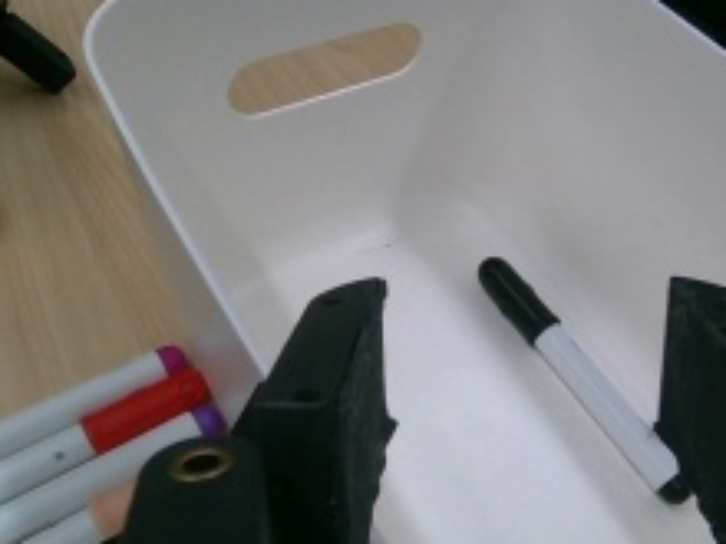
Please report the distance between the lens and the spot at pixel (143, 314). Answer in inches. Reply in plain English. In camera coordinates, the spot at pixel (143, 314) has a depth of 13.0 in.
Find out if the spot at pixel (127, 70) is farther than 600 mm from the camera nope
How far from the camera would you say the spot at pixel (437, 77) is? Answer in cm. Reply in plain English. Along the camera's viewing axis, the spot at pixel (437, 77) is 31.3 cm out.
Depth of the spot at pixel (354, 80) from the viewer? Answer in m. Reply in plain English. The z-distance from the camera to the spot at pixel (354, 80) is 0.436 m.
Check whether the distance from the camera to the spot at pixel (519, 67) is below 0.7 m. yep
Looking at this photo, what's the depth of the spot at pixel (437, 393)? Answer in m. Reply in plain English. Looking through the camera, the spot at pixel (437, 393) is about 0.306 m away.
